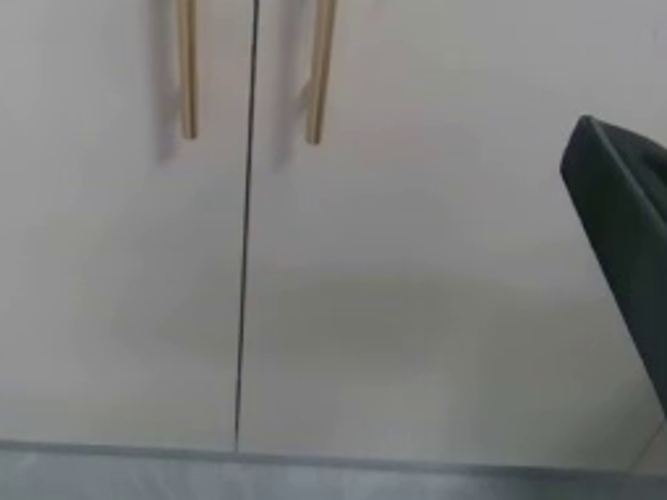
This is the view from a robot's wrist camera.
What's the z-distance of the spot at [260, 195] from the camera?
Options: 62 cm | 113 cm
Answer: 62 cm
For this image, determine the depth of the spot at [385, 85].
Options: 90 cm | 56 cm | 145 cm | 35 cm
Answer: 56 cm
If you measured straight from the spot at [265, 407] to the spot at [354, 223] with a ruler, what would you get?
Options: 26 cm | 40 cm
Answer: 26 cm
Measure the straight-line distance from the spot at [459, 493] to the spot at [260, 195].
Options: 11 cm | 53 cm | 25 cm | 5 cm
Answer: 53 cm
